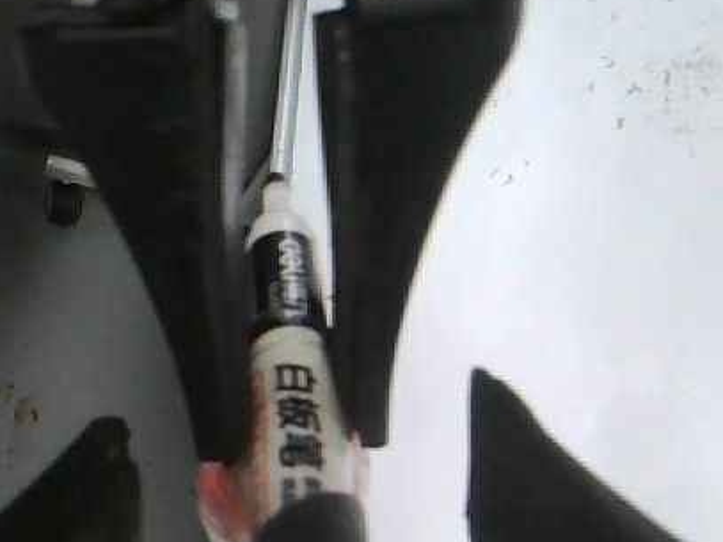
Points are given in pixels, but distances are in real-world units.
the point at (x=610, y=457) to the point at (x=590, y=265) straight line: 91 mm
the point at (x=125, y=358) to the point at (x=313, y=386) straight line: 1120 mm
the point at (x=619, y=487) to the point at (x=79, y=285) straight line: 991 mm
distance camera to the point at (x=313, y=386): 138 mm
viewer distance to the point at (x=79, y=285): 1225 mm
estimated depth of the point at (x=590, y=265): 424 mm
